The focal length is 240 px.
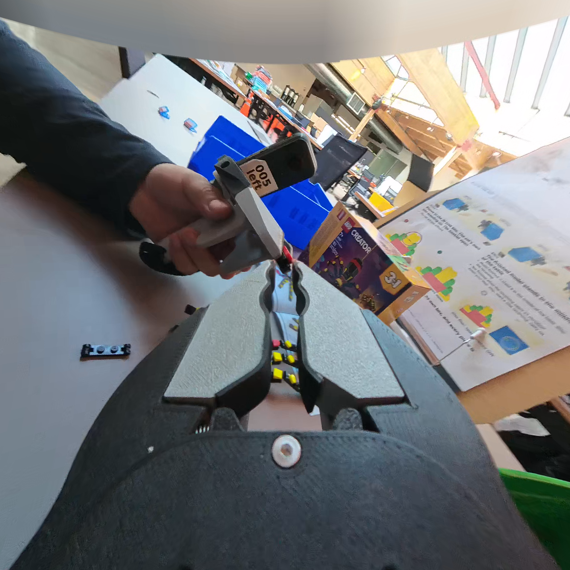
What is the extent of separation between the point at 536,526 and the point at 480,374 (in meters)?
0.223

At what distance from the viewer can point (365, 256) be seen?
13.30 inches

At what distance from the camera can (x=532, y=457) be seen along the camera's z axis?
4.501ft

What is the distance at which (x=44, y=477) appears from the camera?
0.123 m

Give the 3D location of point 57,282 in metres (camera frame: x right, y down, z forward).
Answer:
(-0.181, -0.002, 0.192)

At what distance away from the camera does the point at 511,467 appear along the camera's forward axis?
1.337 ft

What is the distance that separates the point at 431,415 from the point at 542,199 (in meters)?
0.504

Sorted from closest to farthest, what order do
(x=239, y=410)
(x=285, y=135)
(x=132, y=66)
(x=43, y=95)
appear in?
(x=239, y=410) < (x=43, y=95) < (x=132, y=66) < (x=285, y=135)

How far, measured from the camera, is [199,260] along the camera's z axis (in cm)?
22.4

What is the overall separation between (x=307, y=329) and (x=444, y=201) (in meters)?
0.464

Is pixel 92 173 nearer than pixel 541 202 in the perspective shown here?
Yes

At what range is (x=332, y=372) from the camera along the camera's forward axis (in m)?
0.070

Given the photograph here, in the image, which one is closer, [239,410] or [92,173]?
[239,410]

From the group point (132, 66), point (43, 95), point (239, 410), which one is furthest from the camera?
point (132, 66)

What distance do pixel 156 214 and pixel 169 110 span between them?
2.147 feet

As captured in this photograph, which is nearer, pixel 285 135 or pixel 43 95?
pixel 43 95

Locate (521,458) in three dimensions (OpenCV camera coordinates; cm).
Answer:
(139.1, 102.2, 142.1)

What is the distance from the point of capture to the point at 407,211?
446 mm

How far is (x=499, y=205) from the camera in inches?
15.20

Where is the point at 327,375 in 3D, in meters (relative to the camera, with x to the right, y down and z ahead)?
(0.012, 0.026, 0.070)

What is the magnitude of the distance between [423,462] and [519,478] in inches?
9.79

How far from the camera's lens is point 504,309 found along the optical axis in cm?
31.4

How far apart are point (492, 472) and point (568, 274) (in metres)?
0.408
